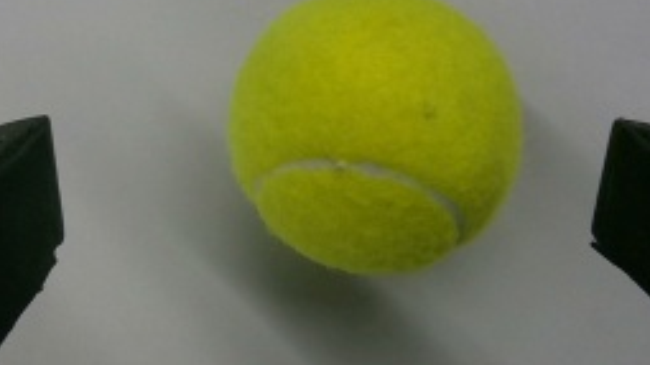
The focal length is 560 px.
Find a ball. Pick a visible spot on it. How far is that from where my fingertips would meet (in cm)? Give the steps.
Where the fingertips would meet: pixel (323, 133), depth ≈ 11.2 cm
Ball: pixel (378, 128), depth ≈ 9.9 cm
Ahead = object depth - fingertip depth = 9.9 - 11.2 = -1.3 cm
Right of the fingertips ≈ 0.9 cm
Down from the fingertips ≈ -0.2 cm
Total distance = √(ahead² + right² + down²) = √((-1.3)² + 0.9² + (-0.2)²) = 1.6 cm
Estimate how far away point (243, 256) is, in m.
0.154
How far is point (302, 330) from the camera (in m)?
0.147
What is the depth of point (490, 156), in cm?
10.2
